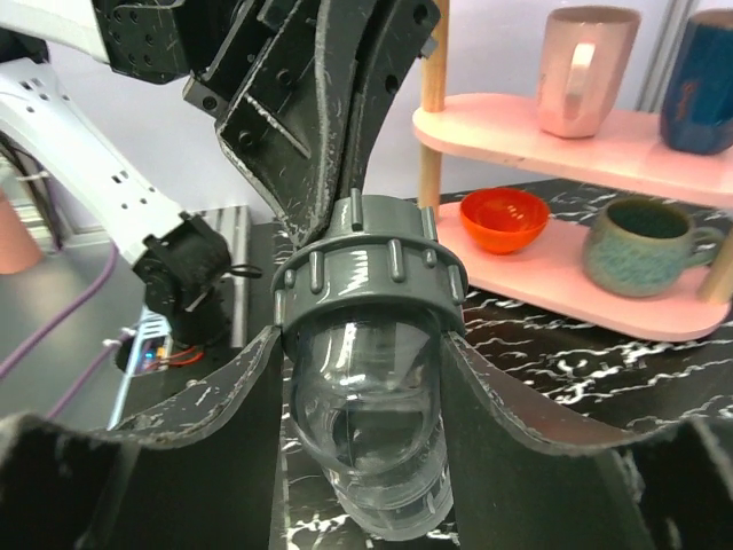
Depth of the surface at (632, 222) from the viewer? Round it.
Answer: about 0.52 m
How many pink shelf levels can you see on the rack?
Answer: Two
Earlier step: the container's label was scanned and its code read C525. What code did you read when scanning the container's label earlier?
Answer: C525
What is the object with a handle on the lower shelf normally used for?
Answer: Drinking hot beverages
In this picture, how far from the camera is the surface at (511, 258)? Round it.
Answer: about 0.59 m
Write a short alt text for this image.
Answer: Robot grippers hold a clear container with a grey ridged collar in front of a pink shelf of cups and a bowl.
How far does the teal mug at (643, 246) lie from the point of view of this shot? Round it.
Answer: about 0.47 m
